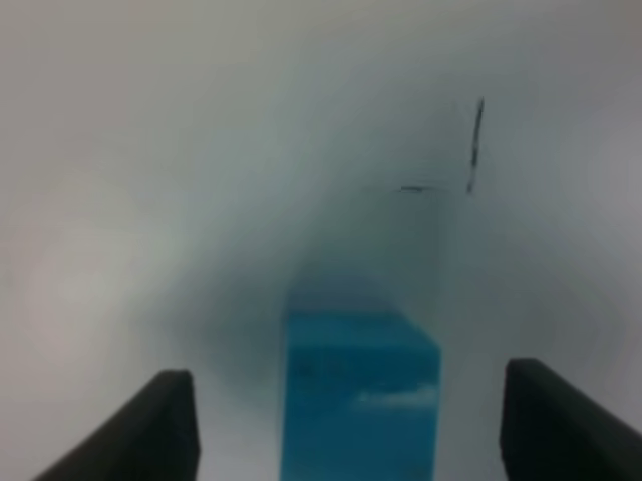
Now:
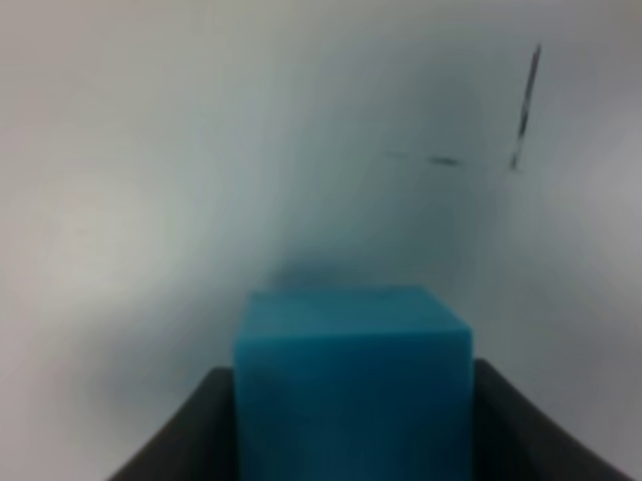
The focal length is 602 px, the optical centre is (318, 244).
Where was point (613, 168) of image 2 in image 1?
[549, 189]
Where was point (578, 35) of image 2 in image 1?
[512, 87]
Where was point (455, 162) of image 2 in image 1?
[423, 192]
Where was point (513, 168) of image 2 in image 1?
[469, 193]
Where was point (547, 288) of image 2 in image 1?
[504, 288]
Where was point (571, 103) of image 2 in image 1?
[511, 140]
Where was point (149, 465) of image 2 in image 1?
on the gripper
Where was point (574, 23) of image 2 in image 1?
[508, 78]
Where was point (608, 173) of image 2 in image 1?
[546, 194]
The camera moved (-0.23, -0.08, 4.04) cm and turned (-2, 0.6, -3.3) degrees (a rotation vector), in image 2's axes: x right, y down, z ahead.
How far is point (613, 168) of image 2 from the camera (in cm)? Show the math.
Match in image 1: (549, 189)
Lens distortion: small
Corrected for the turn = (549, 189) rotated by (2, -0.6, 3.3) degrees = (546, 181)
Disparity in x = 546 - 613 = -67 px
Pixels from centre = 546 - 318 = 228 px
Depth = (focal length * move right - pixels from centre * move ahead) / disparity = (602 * (-0.23) - 228 * 4.04) / (-67) = (-138.46 - 921.12) / (-67) = -1059.58 / (-67) = 15.8 cm
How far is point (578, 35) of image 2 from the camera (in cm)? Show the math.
Match in image 1: (512, 87)
Lens distortion: small
Corrected for the turn = (512, 87) rotated by (2, -0.6, 3.3) degrees = (516, 76)
Disparity in x = 516 - 578 = -62 px
Pixels from centre = 516 - 318 = 198 px
Depth = (focal length * move right - pixels from centre * move ahead) / disparity = (602 * (-0.23) - 198 * 4.04) / (-62) = (-138.46 - 799.92) / (-62) = -938.38 / (-62) = 15.1 cm
